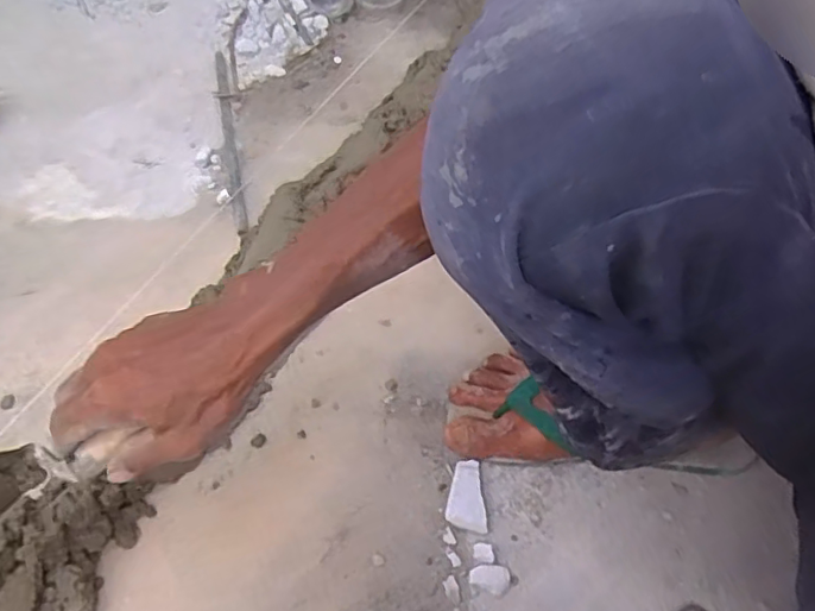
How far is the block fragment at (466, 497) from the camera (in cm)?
56.5
